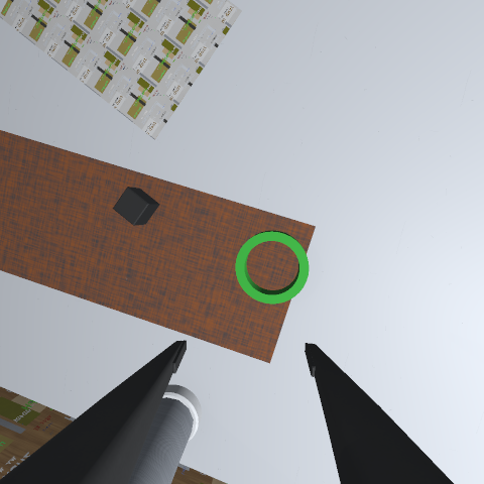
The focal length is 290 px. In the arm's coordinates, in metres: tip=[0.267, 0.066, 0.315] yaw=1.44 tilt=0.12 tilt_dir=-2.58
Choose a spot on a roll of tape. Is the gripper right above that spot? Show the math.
Roll of tape: at (261, 291)
Going straight down, the gripper lands at: (269, 257)
Error right in the picture ≈ -0.010 m
Error up in the picture ≈ -0.047 m
Picture right, in the arm's axes = (cos(yaw), sin(yaw)) = (cos(1.44), sin(1.44)) = (0.130, 0.991)
Picture up, in the arm's axes = (-sin(yaw), cos(yaw)) = (-0.991, 0.130)
Move = error right * picture right + error up * picture up = -0.010 * (0.130, 0.991) + (-0.047) * (-0.991, 0.130) = (0.045, -0.016) m
Goal = tip + move = (0.267, 0.066) + (0.045, -0.016) = (0.312, 0.050) m
Distance to move = sqrt(0.045^2 + (-0.016)^2) = 0.048 m
Lined up (within 0.02 m)? 0.048 >= 0.02, so no
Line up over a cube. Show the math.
Cube: at (136, 206)
Going straight down, the gripper lands at: (269, 257)
Error right in the picture ≈ -0.181 m
Error up in the picture ≈ 0.073 m
Picture right, in the arm's axes = (cos(yaw), sin(yaw)) = (cos(1.44), sin(1.44)) = (0.130, 0.991)
Picture up, in the arm's axes = (-sin(yaw), cos(yaw)) = (-0.991, 0.130)
Move = error right * picture right + error up * picture up = -0.181 * (0.130, 0.991) + 0.073 * (-0.991, 0.130) = (-0.096, -0.170) m
Goal = tip + move = (0.267, 0.066) + (-0.096, -0.170) = (0.171, -0.104) m
Distance to move = sqrt((-0.096)^2 + (-0.170)^2) = 0.195 m
Lined up before moving (within 0.02 m)? 0.195 >= 0.02, so no
